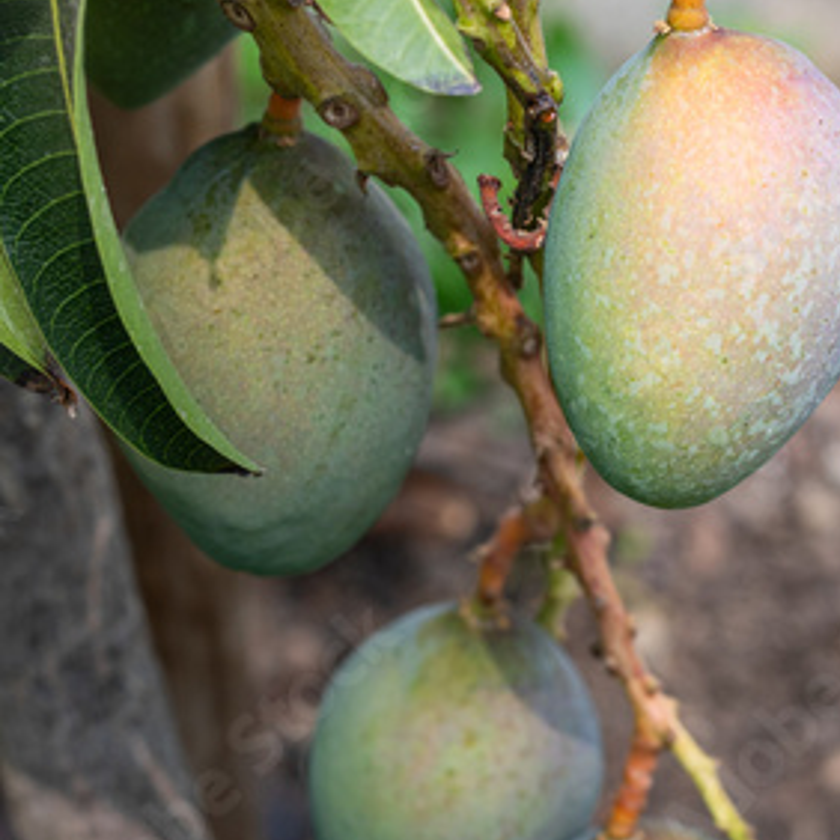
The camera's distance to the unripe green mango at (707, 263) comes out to 47.4cm.
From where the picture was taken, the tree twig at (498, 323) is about 54.8cm away.
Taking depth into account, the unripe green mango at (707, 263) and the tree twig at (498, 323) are 8.6cm apart.
